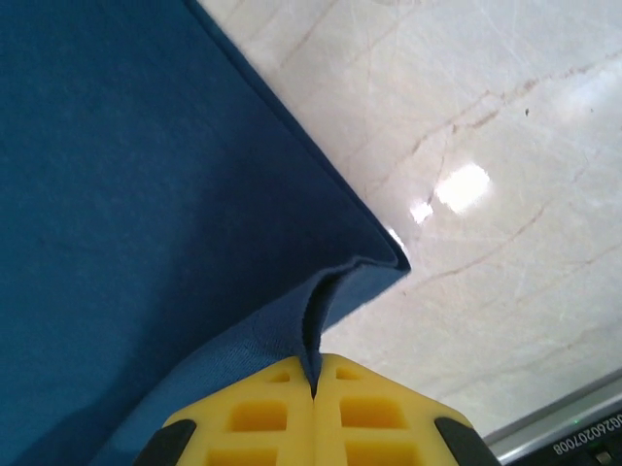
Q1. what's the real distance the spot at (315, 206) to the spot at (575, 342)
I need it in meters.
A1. about 0.166 metres

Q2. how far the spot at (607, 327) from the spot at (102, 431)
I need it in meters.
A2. about 0.303 metres

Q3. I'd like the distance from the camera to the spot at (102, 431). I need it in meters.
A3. about 0.238 metres

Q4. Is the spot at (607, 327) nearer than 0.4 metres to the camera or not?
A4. yes

